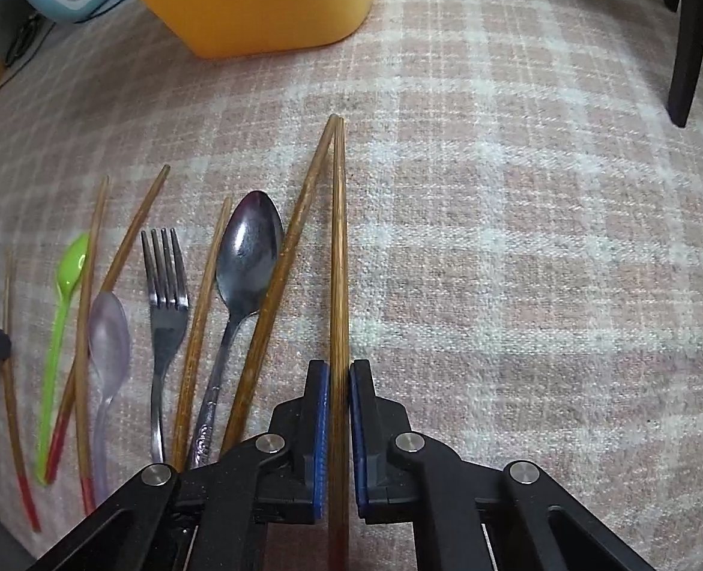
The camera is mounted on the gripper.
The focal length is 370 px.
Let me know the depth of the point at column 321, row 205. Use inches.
6.4 in
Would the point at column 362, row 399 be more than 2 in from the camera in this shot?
yes
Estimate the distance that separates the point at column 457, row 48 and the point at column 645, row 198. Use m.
0.126 m
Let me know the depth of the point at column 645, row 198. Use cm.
13.3 cm
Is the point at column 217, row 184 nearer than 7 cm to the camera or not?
no
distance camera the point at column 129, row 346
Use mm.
171 mm
